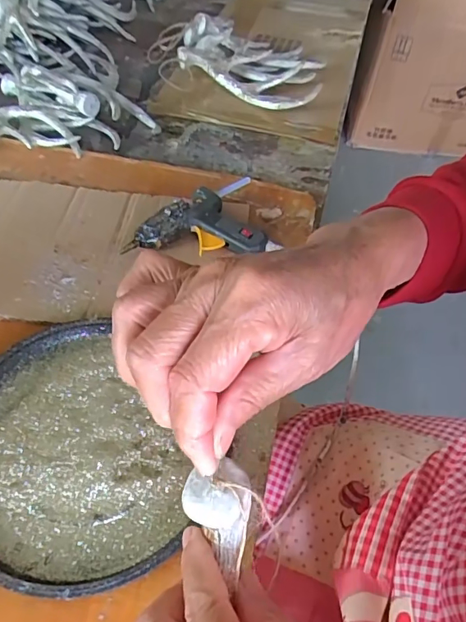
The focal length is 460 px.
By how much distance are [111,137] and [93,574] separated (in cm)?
58.8

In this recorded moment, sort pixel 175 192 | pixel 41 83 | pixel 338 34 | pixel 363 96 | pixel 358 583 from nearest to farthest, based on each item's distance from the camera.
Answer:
pixel 358 583, pixel 175 192, pixel 41 83, pixel 338 34, pixel 363 96

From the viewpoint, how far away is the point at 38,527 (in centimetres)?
33.7

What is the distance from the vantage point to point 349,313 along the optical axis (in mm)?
203

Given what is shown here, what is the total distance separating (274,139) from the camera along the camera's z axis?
2.353 feet

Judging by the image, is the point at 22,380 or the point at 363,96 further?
the point at 363,96

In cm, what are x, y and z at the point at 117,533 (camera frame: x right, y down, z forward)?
(-8.7, 16.8, 33.7)

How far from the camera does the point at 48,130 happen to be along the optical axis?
671mm

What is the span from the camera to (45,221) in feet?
1.783

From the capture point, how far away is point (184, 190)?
593 mm

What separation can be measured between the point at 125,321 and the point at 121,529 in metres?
0.218

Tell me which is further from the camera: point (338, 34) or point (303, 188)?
point (338, 34)

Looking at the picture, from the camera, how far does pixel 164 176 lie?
611 millimetres

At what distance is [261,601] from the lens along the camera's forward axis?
0.198 metres

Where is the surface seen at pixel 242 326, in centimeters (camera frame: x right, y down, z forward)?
(0.3, 0.6, 17.5)

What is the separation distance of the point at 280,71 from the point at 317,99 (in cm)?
9.0

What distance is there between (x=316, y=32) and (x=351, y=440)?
34.11 inches

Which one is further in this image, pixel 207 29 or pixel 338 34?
pixel 338 34

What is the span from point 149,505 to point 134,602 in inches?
2.60

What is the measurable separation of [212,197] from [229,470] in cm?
39.5

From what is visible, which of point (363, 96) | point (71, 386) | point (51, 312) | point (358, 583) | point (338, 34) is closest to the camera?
point (358, 583)

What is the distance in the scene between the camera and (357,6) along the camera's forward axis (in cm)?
112.1

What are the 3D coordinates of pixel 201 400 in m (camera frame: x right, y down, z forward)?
(-0.012, 0.035, 0.175)
